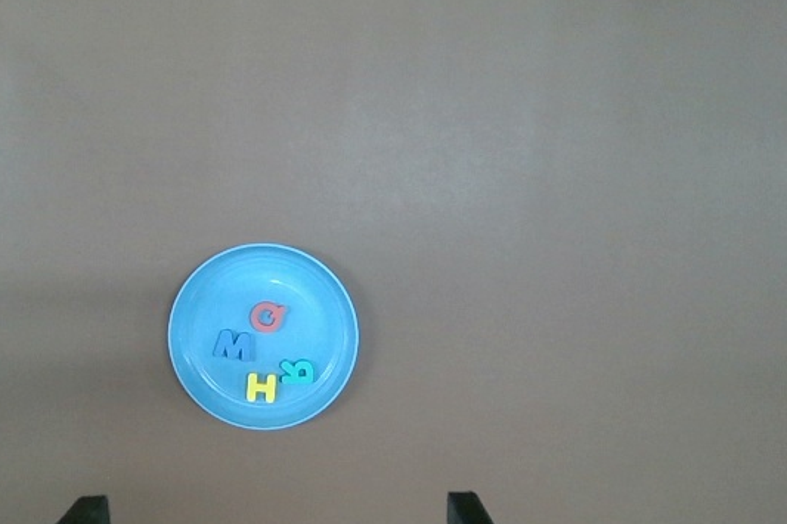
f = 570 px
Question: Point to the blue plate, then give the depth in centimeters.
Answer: 322,306, 60.4 cm

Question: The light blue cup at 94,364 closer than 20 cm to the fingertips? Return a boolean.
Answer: can't see any light blue cup

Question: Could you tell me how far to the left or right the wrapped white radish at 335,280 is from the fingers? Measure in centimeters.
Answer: not visible

